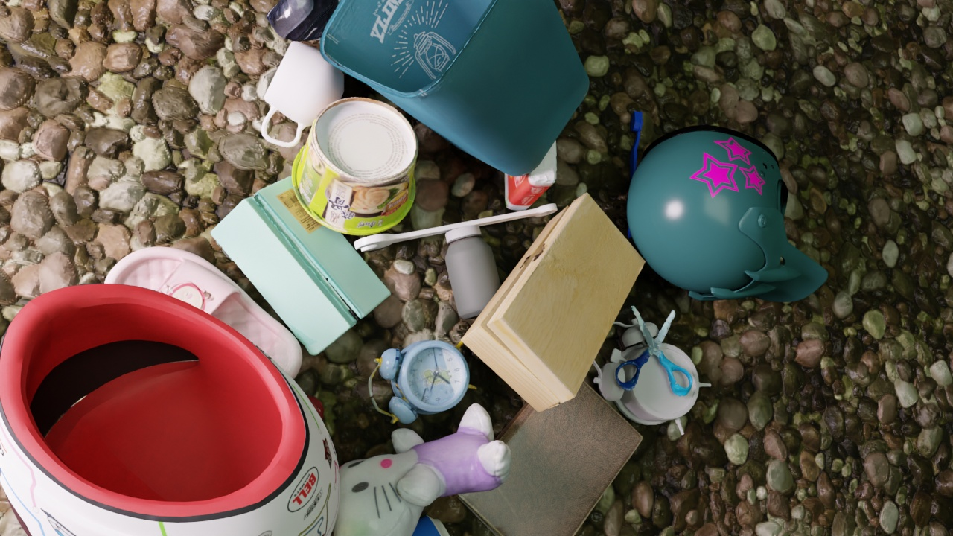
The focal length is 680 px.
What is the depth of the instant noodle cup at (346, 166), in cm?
78.2
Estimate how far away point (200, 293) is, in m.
0.711
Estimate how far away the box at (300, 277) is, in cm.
79.2
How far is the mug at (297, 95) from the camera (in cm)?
80.1
